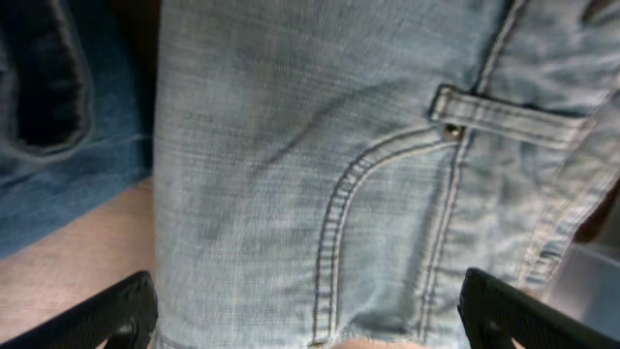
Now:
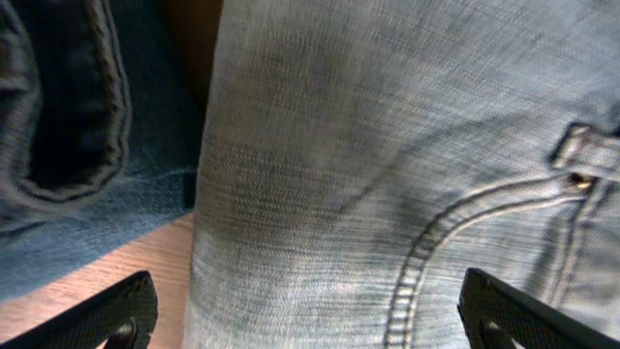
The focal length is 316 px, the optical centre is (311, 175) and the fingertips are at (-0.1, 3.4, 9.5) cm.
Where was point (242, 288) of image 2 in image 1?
[196, 227]
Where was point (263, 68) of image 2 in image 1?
[197, 48]
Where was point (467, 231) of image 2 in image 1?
[378, 175]
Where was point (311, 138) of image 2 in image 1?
[242, 104]
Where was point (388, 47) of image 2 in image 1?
[296, 29]
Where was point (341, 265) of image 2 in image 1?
[276, 205]
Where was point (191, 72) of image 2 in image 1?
[139, 55]
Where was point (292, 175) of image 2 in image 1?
[229, 135]
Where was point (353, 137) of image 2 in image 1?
[276, 102]
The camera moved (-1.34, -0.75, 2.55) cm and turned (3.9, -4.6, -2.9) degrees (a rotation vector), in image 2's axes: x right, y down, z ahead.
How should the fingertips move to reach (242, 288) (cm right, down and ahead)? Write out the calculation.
Match in image 1: (196, 227)
Lens distortion: small
Corrected for the turn = (196, 227) rotated by (-3.9, 4.6, 2.9) degrees = (220, 243)
Disparity in y = 243 - 288 = -45 px
Pixels from centre = 243 - 175 = 68 px
Depth = (focal length * move down - pixels from centre * move ahead) / disparity = (316 * (-0.75) - 68 * 2.55) / (-45) = (-237 - 173.4) / (-45) = -410.4 / (-45) = 9.1 cm
Right of the camera = (x - centre x) * depth / focal length = (242 - 311) * 9.1 / 316 = -2.0 cm
Down from the camera = (y - centre y) * depth / focal length = (288 - 175) * 9.1 / 316 = 3.3 cm
From the fingertips = (right, down, depth) - fingertips = (-2.0, 3.3, 9.1) - (-0.1, 3.4, 9.5) = (-1.9, -0.1, -0.4) cm
Is that point where the fingertips would close? yes
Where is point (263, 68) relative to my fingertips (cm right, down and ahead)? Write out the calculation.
Match in image 1: (197, 48)
Lens distortion: small
Corrected for the turn = (197, 48) rotated by (-3.9, 4.6, 2.9) degrees = (233, 70)
Disparity in x = 233 - 263 = -30 px
Pixels from centre = 233 - 311 = -78 px
Depth = (focal length * move right - pixels from centre * move ahead) / disparity = (316 * (-1.34) - (-78) * 2.55) / (-30) = (-423.44 - (-198.9)) / (-30) = -224.54 / (-30) = 7.5 cm
Right of the camera = (x - centre x) * depth / focal length = (263 - 311) * 7.5 / 316 = -1.1 cm
Down from the camera = (y - centre y) * depth / focal length = (68 - 175) * 7.5 / 316 = -2.5 cm
From the fingertips = (right, down, depth) - fingertips = (-1.1, -2.5, 7.5) - (-0.1, 3.4, 9.5) = (-1.0, -5.9, -2.0) cm
Is that point where the fingertips would close? no
